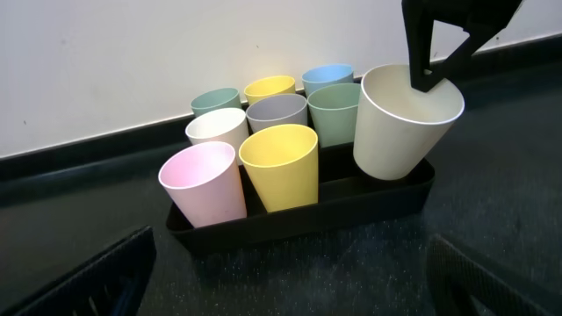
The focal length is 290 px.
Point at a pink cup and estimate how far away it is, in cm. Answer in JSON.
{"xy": [199, 174], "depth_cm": 30.3}
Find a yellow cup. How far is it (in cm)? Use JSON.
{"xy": [277, 154], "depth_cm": 30.8}
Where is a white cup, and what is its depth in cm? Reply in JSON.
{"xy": [391, 102], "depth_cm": 24.0}
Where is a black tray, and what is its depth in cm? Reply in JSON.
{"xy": [362, 200], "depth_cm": 25.8}
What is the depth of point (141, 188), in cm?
43.2
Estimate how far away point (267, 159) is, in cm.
30.4
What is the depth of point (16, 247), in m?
0.372
